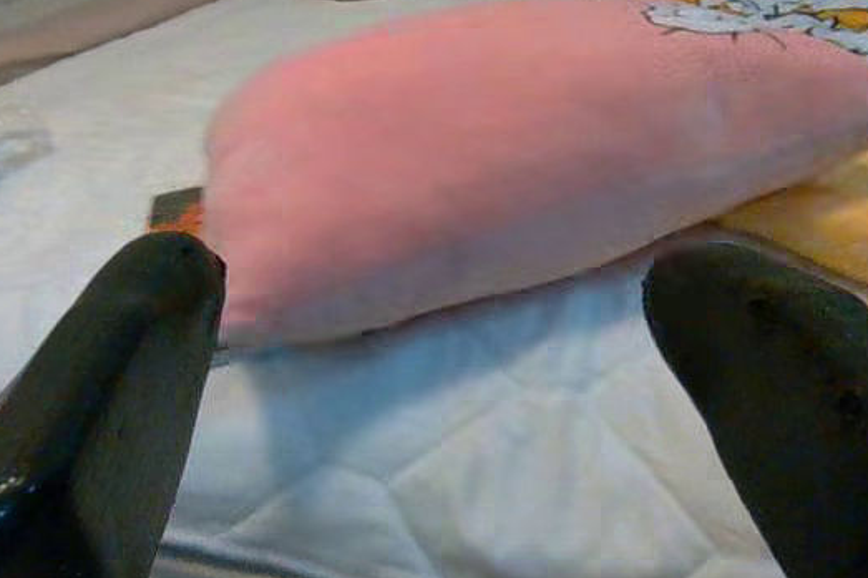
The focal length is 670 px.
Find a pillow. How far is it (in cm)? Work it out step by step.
Pixel: (427, 163)
Endpoints: (205, 224), (842, 51)
Span in pixels = sqrt((842 - 205)^2 + (224 - 51)^2) = 660 px
Actual span: about 33.5 cm
Depth = focal length * actual span / span in pixels = 670 * 33.5 / 660 = 34.0 cm
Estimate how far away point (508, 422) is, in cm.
32.7
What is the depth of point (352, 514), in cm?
32.0
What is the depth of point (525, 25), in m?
0.372
